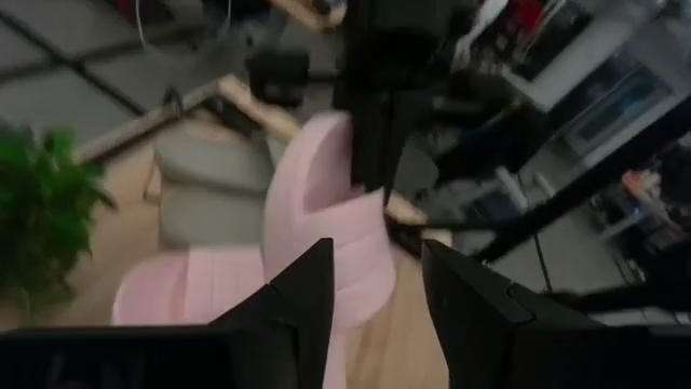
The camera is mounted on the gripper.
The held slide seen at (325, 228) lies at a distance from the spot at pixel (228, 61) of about 113.1 in.
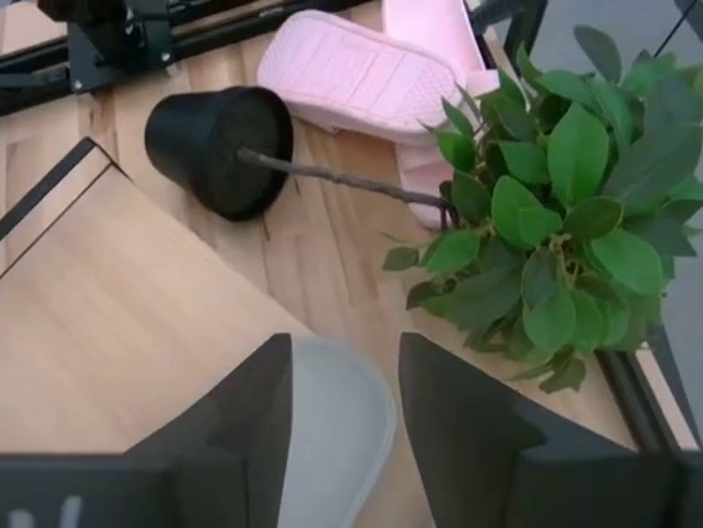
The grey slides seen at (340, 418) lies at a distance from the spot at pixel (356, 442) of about 0.5 in.
